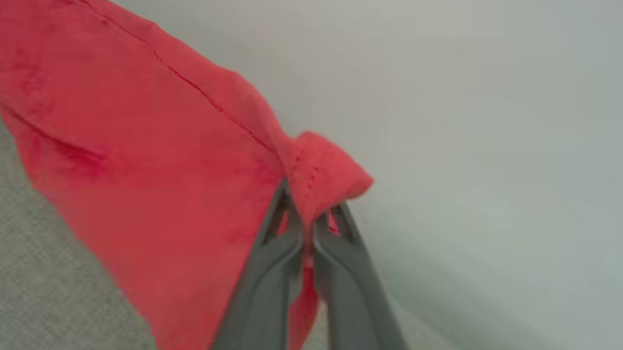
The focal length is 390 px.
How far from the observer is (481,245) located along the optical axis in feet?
1.16

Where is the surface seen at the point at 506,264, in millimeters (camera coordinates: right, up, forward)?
(176, -81, 353)

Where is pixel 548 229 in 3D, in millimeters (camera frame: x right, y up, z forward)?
(190, -44, 312)

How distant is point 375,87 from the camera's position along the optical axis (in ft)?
1.00

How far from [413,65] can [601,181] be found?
15.4 cm

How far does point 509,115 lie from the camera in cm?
27.0

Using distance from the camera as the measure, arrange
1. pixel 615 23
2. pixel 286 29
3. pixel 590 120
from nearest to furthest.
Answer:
pixel 615 23
pixel 590 120
pixel 286 29

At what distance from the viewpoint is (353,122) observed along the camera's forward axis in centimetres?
33.4

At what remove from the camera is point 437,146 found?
311 mm

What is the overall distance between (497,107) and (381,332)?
250 mm

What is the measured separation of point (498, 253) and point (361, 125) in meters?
0.17

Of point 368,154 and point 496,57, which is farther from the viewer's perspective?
point 368,154

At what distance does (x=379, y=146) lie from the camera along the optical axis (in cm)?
33.6

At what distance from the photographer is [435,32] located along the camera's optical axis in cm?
25.8

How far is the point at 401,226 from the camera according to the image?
382 millimetres

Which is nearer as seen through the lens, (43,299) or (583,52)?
(43,299)

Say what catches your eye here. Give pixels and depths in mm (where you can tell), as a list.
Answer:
- pale wall (547, 81): 246 mm
- garment (130, 121)

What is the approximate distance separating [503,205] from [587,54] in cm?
13.3
